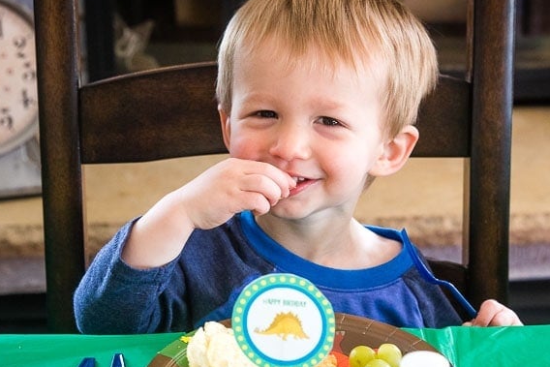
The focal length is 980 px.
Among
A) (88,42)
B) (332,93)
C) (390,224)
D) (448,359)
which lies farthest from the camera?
(88,42)

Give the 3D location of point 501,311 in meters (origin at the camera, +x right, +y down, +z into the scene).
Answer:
(0.25, 0.14, 1.07)

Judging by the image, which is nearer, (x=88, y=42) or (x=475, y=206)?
(x=475, y=206)

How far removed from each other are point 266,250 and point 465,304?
25 centimetres

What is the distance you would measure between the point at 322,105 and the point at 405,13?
19 cm

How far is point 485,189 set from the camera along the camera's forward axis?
120 cm

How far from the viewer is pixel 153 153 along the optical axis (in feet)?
4.01

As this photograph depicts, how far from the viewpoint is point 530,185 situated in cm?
231

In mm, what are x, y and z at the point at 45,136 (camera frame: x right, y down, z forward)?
(-273, -56, 1178)

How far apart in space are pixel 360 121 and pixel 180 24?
5.32 ft

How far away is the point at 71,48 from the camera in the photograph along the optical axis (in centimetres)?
116

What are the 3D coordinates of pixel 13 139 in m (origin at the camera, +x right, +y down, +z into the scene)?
(-0.58, -0.10, 2.20)

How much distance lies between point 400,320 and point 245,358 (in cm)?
41

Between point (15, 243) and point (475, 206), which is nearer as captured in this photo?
point (475, 206)

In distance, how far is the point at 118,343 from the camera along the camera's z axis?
938 millimetres

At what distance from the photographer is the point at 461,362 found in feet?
2.97

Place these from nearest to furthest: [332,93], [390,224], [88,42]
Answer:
[332,93] < [390,224] < [88,42]

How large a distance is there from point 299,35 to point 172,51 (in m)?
1.61

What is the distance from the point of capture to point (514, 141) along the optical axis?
8.53 feet

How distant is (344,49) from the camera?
1.08 m

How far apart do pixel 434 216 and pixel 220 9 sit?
868 mm

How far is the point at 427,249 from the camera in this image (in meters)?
2.20
